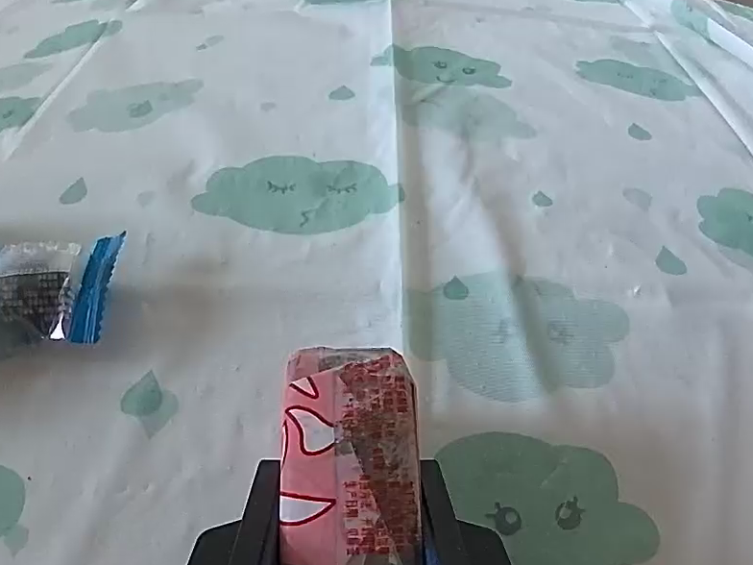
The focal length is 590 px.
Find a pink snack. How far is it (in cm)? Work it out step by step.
Pixel: (350, 487)
Opposite edges: (280, 479), (419, 479)
Size in the image = 419 - 280 = 139 px
Real size ≈ 2.4 cm
Distance = focal length * real size / size in the image = 590 * 2.4 / 139 = 10.2 cm
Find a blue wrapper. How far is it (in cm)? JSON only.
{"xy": [24, 292], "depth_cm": 15.2}
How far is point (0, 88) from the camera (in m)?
0.284
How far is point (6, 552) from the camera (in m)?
0.119
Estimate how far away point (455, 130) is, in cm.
22.6
